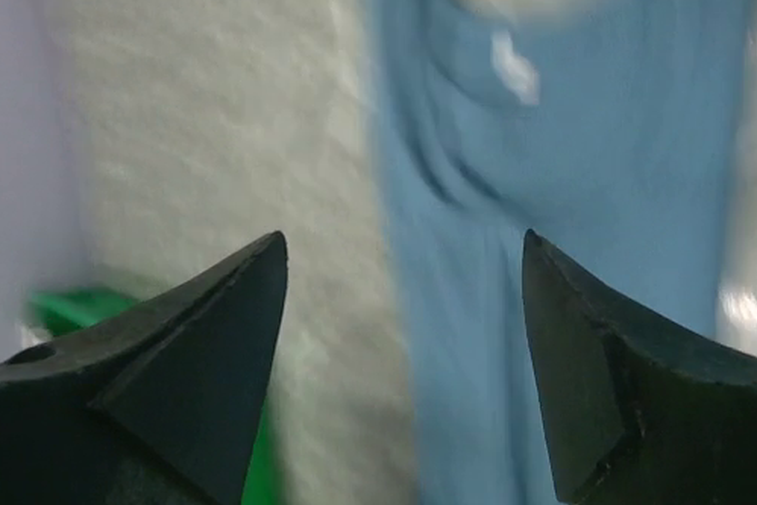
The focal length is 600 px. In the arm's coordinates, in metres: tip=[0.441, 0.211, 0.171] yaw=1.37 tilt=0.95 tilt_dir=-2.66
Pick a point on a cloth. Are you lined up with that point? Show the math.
Cloth: at (581, 123)
Spot straight below the gripper: (642, 168)
Error right in the image ≈ -0.030 m
Error up in the image ≈ 0.017 m
Image right, in the arm's axes = (cos(yaw), sin(yaw)) = (cos(1.37), sin(1.37)) = (0.199, 0.980)
Image up, in the arm's axes = (-sin(yaw), cos(yaw)) = (-0.980, 0.199)
Move = error right × image right + error up × image up = -0.030 × (0.199, 0.980) + 0.017 × (-0.980, 0.199) = (-0.023, -0.026) m
Goal = tip + move = (0.441, 0.211) + (-0.023, -0.026) = (0.418, 0.185) m
Length of the move = √((-0.023)² + (-0.026)²) = 0.035 m
Lined up (within 0.02 m)? 0.035 ≥ 0.02, so no
